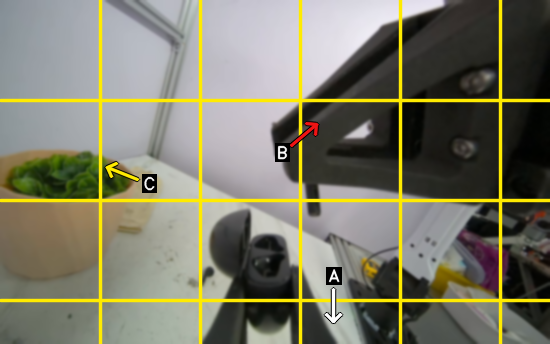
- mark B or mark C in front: Mark B.
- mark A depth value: 38 centimeters.
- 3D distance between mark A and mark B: 44 centimeters.
